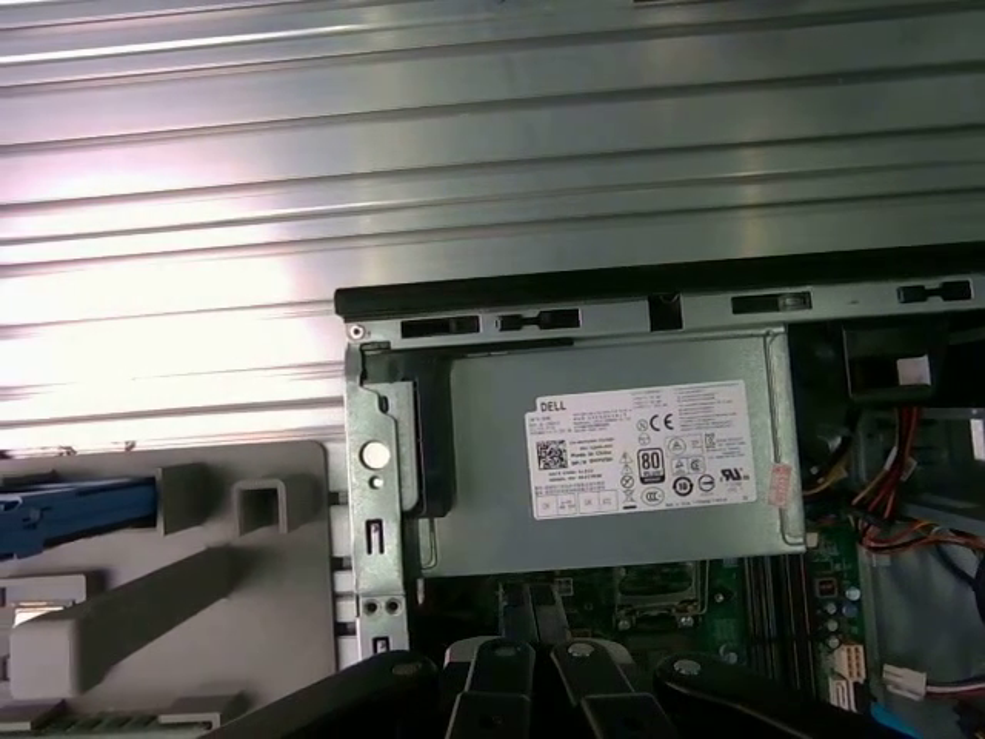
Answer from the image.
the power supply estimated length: 0.119m.
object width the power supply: 0.080m.
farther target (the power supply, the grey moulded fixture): The grey moulded fixture.
